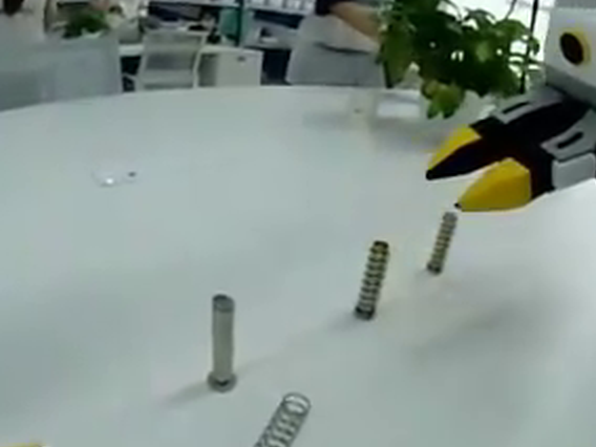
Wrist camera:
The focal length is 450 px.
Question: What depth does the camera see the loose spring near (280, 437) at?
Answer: Approximately 20.2 cm

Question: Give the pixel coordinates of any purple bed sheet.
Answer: No purple bed sheet in view, so I can't say.

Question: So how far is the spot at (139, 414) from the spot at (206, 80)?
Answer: Approximately 310.2 cm

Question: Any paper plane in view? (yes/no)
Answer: No

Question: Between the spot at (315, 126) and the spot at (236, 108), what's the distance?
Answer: Approximately 21.5 cm

